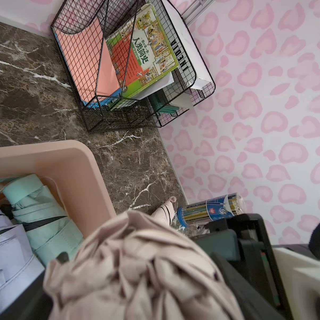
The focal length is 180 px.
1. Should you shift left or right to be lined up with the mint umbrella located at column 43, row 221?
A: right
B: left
B
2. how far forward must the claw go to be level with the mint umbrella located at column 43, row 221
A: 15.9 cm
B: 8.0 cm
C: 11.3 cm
C
